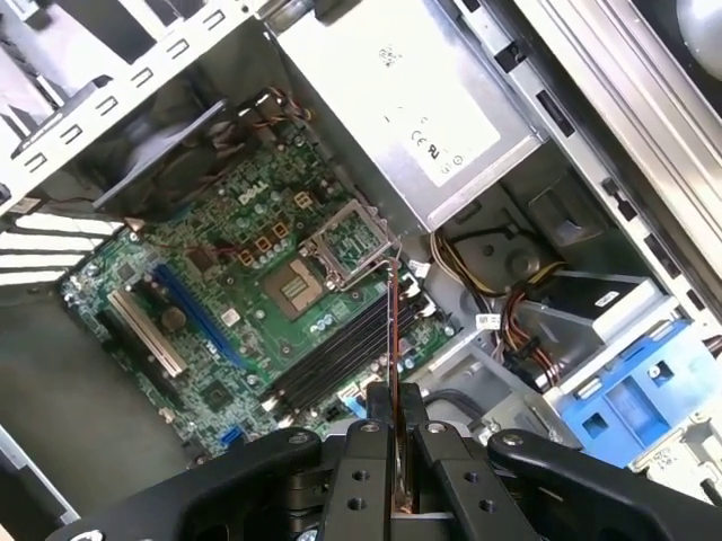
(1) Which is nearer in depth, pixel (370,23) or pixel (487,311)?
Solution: Pixel (370,23).
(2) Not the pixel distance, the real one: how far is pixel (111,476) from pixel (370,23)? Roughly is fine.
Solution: 324 millimeters.
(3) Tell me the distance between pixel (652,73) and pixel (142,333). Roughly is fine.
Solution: 486 millimeters.
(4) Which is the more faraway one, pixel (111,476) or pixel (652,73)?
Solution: Pixel (652,73).
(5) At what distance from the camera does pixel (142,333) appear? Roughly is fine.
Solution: 364 millimeters.
